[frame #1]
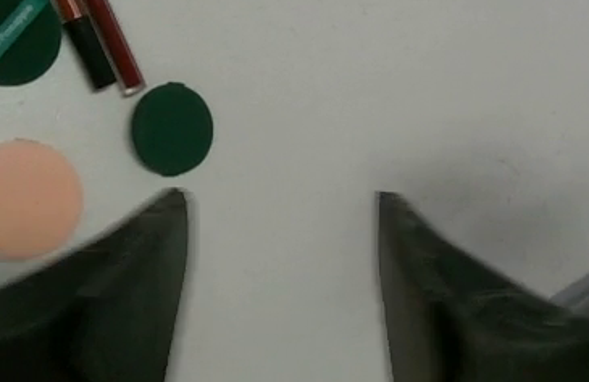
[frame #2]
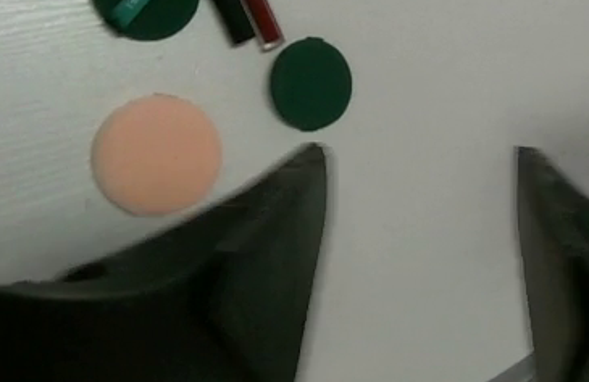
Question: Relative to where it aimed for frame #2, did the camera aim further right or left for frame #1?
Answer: Right.

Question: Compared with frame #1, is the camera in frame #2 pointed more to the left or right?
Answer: Left.

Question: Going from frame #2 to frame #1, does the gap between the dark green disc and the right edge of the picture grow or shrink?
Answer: Grow.

